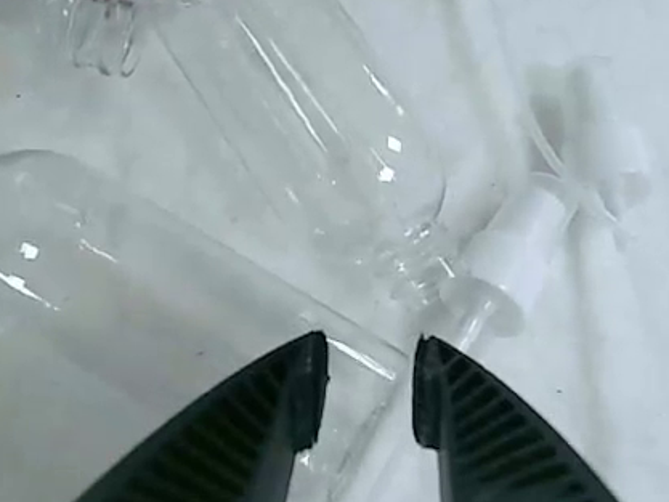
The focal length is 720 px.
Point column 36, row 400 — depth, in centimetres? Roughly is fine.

17 cm

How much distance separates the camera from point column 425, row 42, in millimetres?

226 mm

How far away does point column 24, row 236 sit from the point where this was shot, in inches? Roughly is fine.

7 in

